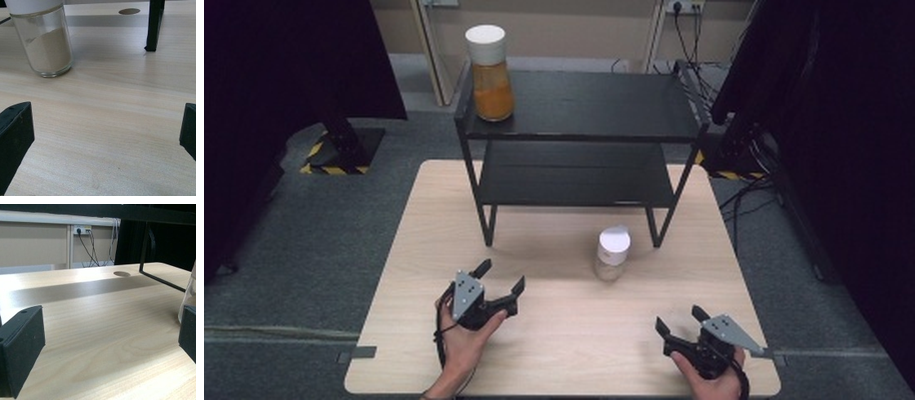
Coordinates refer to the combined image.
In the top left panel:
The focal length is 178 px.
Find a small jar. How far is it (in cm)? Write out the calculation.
Location: (45, 43)
Opposite edges: (20, 40), (67, 31)
Span in pixels = sqrt((67 - 20)^2 + (40 - 31)^2) = 48 px
True span ≈ 5.9 cm
Depth = focal length * true span / span in pixels = 178 * 5.9 / 48 = 21.9 cm
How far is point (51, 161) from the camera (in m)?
0.15
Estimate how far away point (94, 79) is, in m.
0.22
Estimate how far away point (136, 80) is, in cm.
21.3
